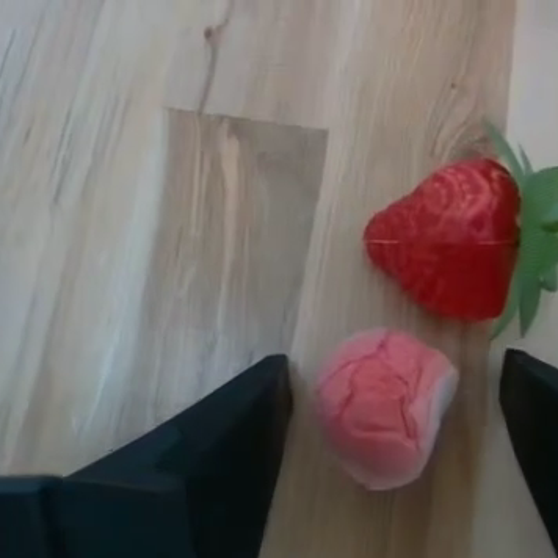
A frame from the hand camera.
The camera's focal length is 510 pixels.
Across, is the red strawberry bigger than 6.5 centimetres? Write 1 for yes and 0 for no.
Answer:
0
